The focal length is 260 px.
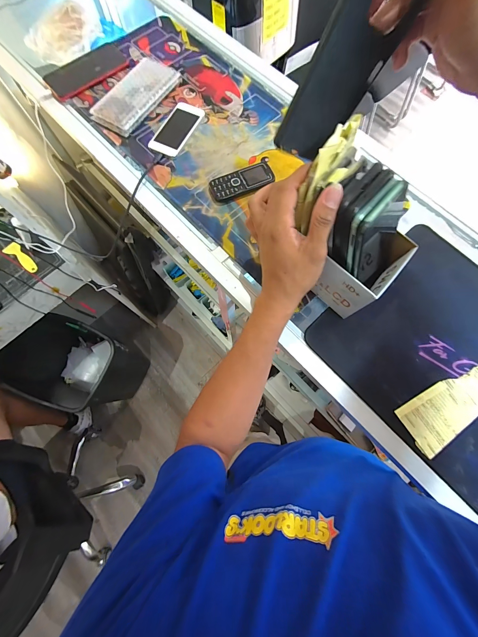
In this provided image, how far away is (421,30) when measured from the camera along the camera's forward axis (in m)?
0.246

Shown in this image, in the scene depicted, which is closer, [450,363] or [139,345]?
[450,363]

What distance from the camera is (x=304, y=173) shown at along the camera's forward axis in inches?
10.95

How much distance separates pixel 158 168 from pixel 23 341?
95.4 cm

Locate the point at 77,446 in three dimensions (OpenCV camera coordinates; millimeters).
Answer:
(-748, 591, 1209)

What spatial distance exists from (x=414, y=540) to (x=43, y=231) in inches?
34.44

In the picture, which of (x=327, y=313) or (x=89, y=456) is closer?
(x=327, y=313)

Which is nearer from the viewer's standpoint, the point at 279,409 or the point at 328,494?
the point at 328,494

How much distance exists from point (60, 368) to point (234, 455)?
3.286 ft

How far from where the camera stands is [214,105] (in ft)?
1.690

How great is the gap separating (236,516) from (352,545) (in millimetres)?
93

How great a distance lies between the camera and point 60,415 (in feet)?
3.966

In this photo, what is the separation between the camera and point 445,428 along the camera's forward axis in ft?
1.158

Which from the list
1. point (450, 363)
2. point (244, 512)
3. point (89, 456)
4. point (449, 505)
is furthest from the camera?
point (89, 456)

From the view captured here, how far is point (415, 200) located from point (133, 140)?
0.537 meters

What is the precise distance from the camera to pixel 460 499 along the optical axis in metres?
0.328

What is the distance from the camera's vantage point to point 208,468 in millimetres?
297

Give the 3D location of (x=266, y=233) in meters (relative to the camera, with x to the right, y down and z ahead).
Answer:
(0.031, -0.097, 0.297)

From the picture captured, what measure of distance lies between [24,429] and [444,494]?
1683 millimetres

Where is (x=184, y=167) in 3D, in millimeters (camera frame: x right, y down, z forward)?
(-99, -274, 474)

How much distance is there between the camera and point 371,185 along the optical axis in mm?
268

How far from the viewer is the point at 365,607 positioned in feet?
0.491

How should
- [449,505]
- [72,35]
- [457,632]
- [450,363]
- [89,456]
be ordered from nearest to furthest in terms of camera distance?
[457,632] → [449,505] → [450,363] → [72,35] → [89,456]
